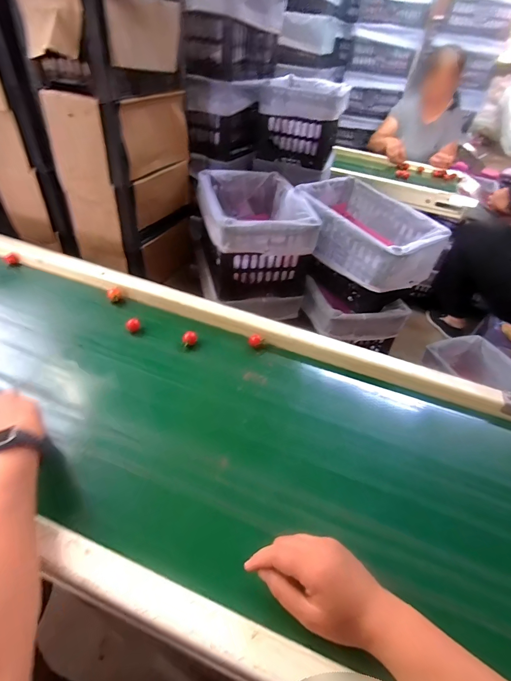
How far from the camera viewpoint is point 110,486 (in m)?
0.421

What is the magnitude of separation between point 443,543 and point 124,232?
86.2cm

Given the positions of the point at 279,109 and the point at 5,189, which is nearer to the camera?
the point at 5,189

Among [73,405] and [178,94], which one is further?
[178,94]

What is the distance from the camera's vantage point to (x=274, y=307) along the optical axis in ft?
3.067

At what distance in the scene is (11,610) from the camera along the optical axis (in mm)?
257

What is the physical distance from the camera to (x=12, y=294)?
26.44 inches

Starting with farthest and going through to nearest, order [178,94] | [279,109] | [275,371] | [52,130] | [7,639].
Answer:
[279,109] → [178,94] → [52,130] → [275,371] → [7,639]

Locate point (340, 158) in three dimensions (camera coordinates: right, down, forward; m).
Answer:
(0.432, -0.920, 1.736)

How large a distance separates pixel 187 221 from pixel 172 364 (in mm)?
720

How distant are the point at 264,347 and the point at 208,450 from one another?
22.6cm

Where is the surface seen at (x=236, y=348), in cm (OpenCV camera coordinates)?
(-3.4, 1.4, 61.8)

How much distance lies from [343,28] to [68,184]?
182.6 cm

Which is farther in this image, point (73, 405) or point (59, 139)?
point (59, 139)

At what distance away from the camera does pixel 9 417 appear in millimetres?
397

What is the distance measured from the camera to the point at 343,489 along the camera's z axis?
0.453 m

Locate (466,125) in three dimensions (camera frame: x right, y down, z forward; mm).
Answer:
(1102, -1122, 1794)

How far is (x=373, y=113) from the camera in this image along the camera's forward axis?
1.860 m

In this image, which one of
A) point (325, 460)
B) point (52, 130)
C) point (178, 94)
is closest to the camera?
point (325, 460)

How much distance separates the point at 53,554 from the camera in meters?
0.331

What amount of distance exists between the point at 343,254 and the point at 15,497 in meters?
0.810

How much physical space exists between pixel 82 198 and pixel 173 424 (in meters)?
0.617

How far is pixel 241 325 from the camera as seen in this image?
25.56 inches
